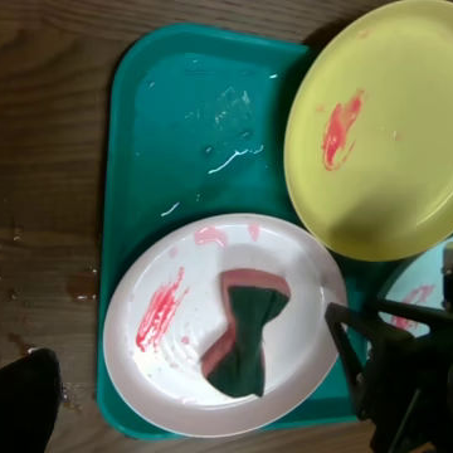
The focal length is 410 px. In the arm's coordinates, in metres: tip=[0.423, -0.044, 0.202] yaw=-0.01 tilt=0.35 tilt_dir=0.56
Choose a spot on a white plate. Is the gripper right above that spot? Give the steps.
White plate: pixel (234, 240)
Going straight down, the gripper lands at: (169, 200)
Error right in the picture ≈ 0.046 m
Error up in the picture ≈ -0.033 m
Picture right, in the arm's axes = (cos(yaw), sin(yaw)) = (cos(-0.01), sin(-0.01)) = (1.000, -0.010)
Picture up, in the arm's axes = (-sin(yaw), cos(yaw)) = (0.010, 1.000)
Move = error right × picture right + error up × picture up = 0.046 × (1.000, -0.010) + (-0.033) × (0.010, 1.000) = (0.046, -0.033) m
New position = tip + move = (0.423, -0.044) + (0.046, -0.033) = (0.469, -0.077) m
Distance to move = √(0.046² + (-0.033)²) = 0.057 m
Lined up (within 0.02 m)? 0.057 ≥ 0.02, so no
